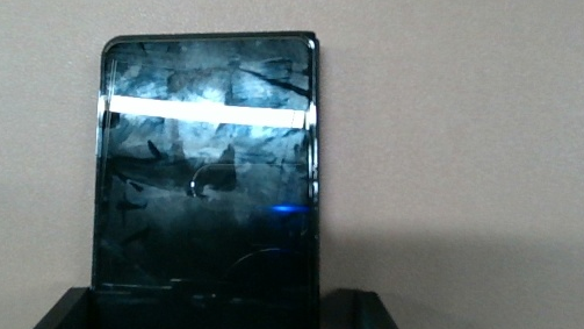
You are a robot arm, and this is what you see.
<question>Please report the distance between the lens and the black slab phone at [204, 241]. [inches]</question>
<answer>5.4 inches</answer>
<question>which direction should the robot hand go, and how much, to face the black slab phone at [204, 241] straight on
[inches]</question>
<answer>Left by 0.2 inches and up by 1.2 inches</answer>
